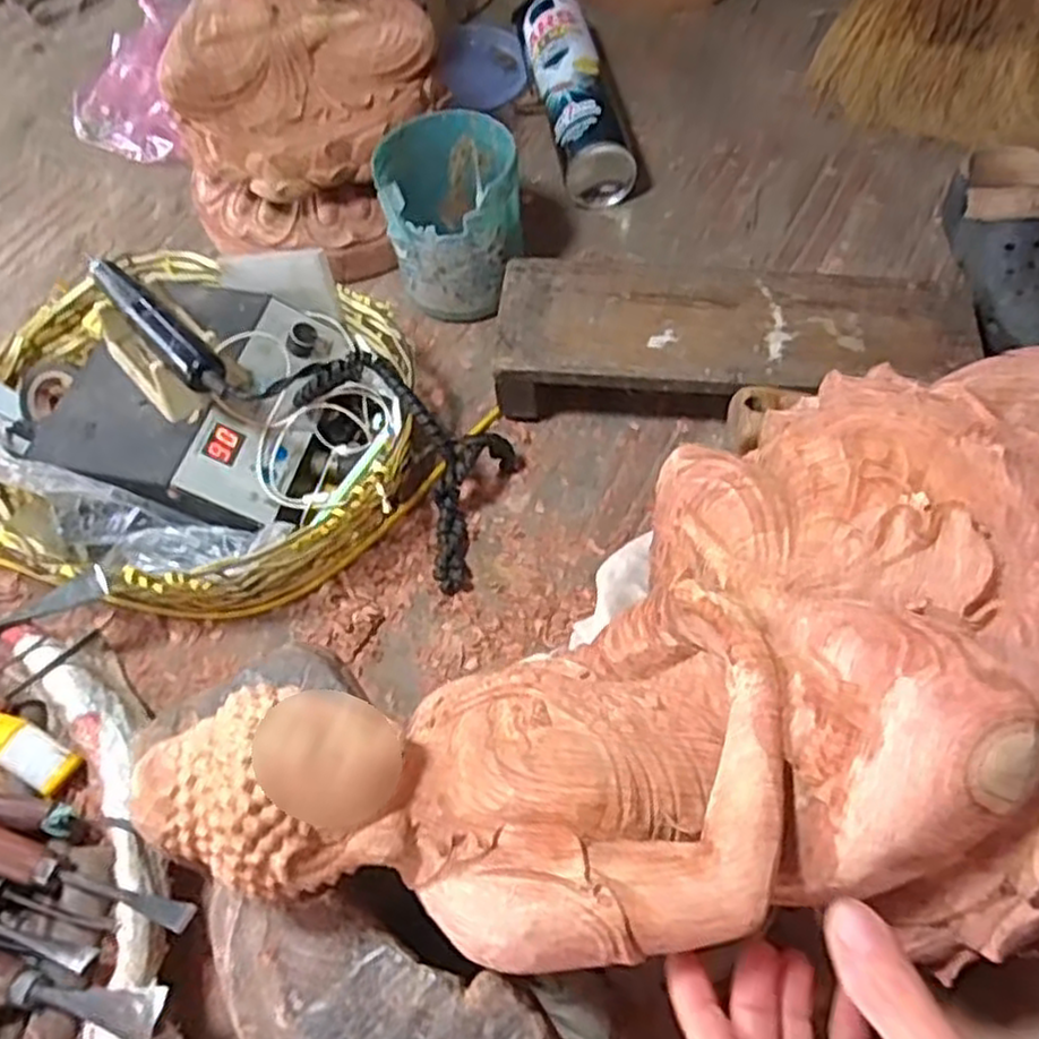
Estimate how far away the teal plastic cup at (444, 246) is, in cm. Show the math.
Endpoints: (451, 108), (451, 323)
Actual size ≈ 17.3 cm
Size in the image = 323 - 108 = 215 px
Focal length ≈ 820 px
Depth = focal length · actual size / size in the image = 820 · 17.3 / 215 = 66.0 cm
